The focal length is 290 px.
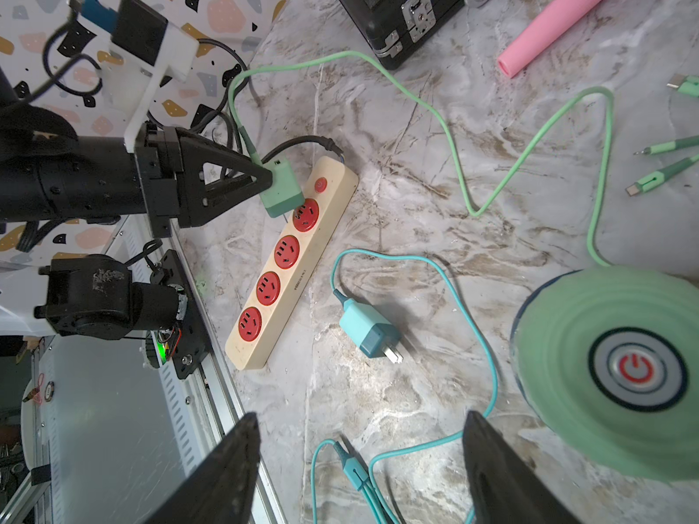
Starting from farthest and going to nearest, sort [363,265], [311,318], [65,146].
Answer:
[311,318], [363,265], [65,146]

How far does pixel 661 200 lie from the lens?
194mm

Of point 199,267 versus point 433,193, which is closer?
point 433,193

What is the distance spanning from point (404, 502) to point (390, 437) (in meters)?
0.047

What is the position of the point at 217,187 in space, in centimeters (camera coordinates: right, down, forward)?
(-12.2, -6.4, 27.8)

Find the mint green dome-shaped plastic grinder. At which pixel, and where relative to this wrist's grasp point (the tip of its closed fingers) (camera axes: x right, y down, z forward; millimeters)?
(643,377), offset (107, -9, 11)

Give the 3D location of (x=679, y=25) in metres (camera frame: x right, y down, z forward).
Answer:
(0.245, -0.163, 0.206)

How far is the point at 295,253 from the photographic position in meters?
0.327

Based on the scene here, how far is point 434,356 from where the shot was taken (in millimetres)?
256

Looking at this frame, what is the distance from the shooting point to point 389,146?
0.322 metres

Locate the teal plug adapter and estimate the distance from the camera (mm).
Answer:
(368, 332), 248 mm

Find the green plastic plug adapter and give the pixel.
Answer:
(282, 191)

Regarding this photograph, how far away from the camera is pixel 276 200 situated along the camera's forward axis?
300 millimetres

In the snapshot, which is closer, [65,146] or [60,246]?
[65,146]

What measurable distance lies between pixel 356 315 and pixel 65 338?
2.535 ft

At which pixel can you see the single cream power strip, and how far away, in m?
(243,354), 0.343 m

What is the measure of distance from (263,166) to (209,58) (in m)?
0.400

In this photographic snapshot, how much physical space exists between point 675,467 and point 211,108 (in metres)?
0.724

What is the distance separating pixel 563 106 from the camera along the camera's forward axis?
0.239m

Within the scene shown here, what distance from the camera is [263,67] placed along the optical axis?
46.3 cm

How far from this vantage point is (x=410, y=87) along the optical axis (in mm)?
322
